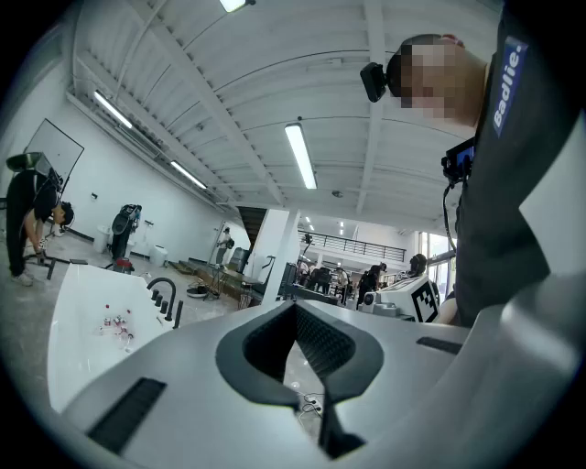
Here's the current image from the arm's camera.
Kindly provide the distance between the point at [302, 108] and the point at [214, 291]. Measure in m.
Answer: That's roughly 3.99 m.
What's the distance to the point at [199, 287] from the camera position? Measure in m.
Answer: It's about 2.57 m away.
Guess how far the point at [187, 258] is from the lens. Measure in m.
Answer: Approximately 4.42 m.
Compute the norm of the vector from the point at [391, 245] to the point at [199, 287]. Measure in m.
Answer: I'd say 8.41 m.
